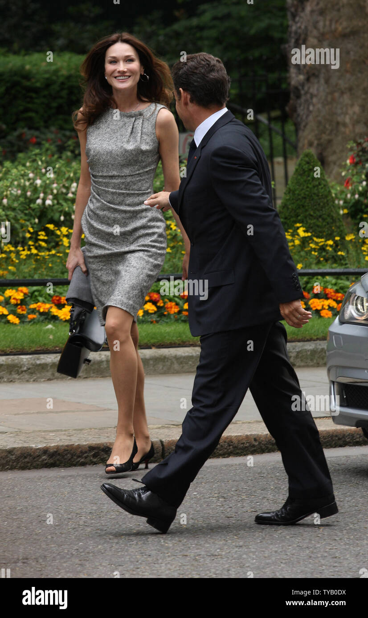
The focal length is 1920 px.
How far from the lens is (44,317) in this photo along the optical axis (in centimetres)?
1892

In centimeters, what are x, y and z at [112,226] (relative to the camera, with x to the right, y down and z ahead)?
(-37, -43, 1000)

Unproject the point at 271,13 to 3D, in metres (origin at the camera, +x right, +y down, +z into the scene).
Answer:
(1.97, -6.68, 43.28)

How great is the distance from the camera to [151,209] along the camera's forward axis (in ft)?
33.1

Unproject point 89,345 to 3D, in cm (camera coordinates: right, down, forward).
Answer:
(-51, 19, 1027)

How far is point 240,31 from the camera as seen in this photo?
4297 centimetres

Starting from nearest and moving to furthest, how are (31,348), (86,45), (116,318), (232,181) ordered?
(232,181), (116,318), (31,348), (86,45)

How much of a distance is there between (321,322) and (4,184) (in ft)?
17.5

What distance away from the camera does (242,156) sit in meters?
7.57

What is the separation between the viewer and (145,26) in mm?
45281

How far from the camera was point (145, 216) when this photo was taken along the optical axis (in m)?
10.0

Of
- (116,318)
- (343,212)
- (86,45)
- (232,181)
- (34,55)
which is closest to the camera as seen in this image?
(232,181)

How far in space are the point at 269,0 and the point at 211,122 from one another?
3666cm

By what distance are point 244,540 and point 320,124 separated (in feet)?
67.7

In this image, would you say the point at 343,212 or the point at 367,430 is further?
the point at 343,212

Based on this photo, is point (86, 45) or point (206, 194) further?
point (86, 45)

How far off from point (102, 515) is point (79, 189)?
249 centimetres

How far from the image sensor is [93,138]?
10.1m

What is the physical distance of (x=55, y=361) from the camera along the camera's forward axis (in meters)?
15.4

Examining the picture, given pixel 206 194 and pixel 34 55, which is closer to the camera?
pixel 206 194

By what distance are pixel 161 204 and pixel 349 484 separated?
90.8 inches

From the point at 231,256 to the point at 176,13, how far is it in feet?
128

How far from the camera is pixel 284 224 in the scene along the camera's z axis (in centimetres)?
2397
